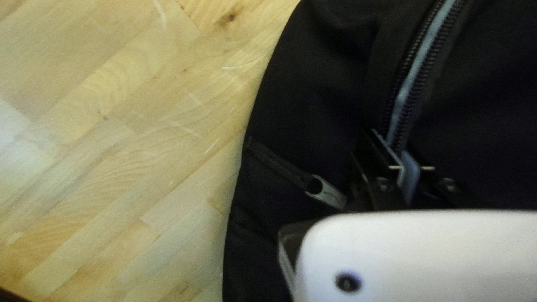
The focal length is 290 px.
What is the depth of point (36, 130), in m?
0.223
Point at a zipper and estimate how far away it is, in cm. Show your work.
Pixel: (412, 73)
Endpoints: (401, 64), (428, 76)
Size in pixels = √((428 − 401)² + (76 − 64)²) = 30 px
Actual size ≈ 1.3 cm
Distance from the camera = focal length × actual size ÷ size in pixels = 290 × 1.3 ÷ 30 = 12.6 cm
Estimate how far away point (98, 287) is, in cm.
28.3
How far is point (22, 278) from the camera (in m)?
0.258
